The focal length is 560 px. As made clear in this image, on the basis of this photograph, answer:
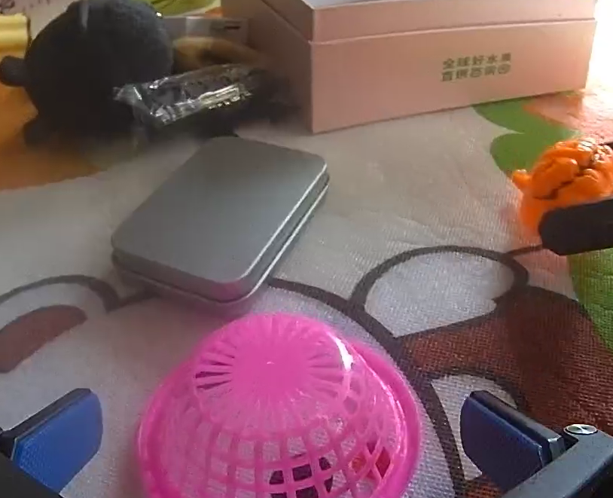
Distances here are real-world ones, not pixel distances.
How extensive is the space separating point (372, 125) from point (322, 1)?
0.202m

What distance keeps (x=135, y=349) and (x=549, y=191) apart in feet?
0.559

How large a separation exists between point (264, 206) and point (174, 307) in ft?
0.172

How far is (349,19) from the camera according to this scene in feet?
0.840

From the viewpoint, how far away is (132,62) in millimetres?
264

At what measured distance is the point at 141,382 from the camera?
17.9 centimetres

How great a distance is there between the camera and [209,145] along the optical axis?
254 mm

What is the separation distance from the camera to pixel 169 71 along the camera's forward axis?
0.930 ft

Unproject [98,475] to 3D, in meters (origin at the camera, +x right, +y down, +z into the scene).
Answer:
(-0.062, 0.068, 0.152)

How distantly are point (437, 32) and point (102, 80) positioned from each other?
173mm

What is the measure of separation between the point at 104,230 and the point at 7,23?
0.856ft

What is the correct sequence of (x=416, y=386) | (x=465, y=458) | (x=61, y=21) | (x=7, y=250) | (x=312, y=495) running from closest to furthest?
1. (x=312, y=495)
2. (x=465, y=458)
3. (x=416, y=386)
4. (x=7, y=250)
5. (x=61, y=21)

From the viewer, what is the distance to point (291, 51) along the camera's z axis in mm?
286

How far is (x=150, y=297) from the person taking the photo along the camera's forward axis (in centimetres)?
20.7

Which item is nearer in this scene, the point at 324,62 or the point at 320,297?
the point at 320,297

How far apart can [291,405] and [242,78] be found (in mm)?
200

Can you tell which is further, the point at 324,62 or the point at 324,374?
the point at 324,62

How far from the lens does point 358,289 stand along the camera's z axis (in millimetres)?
210

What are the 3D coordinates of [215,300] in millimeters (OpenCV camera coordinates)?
(-31, 18, 192)

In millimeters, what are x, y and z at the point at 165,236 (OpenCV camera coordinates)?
(-53, -5, 207)

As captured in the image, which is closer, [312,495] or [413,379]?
[312,495]

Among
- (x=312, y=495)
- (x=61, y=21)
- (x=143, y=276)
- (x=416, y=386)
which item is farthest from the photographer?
(x=61, y=21)

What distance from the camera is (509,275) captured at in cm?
21.4
